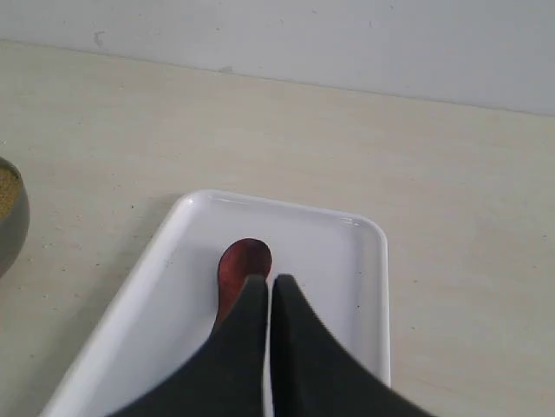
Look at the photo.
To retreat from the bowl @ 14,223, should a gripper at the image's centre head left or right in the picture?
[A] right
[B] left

A

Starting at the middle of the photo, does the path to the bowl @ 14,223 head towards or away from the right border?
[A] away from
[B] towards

A

